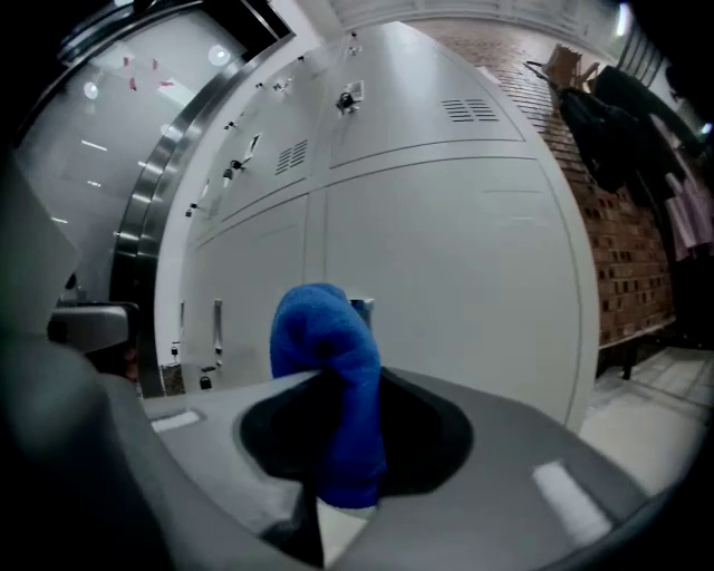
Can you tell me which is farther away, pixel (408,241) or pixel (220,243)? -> pixel (220,243)
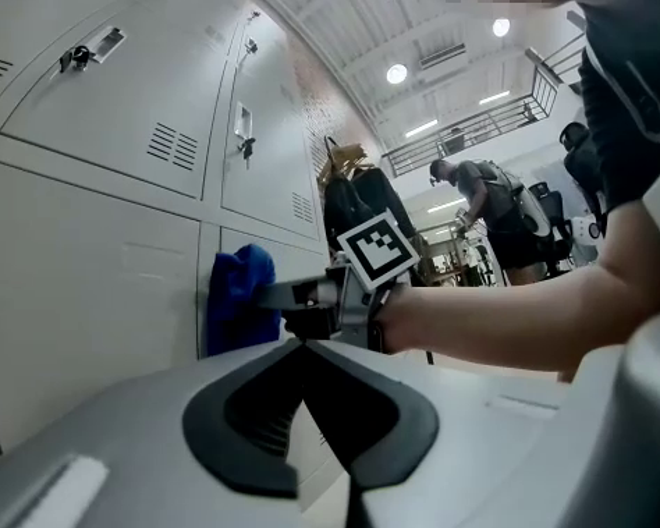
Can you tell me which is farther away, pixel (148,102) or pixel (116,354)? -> pixel (148,102)
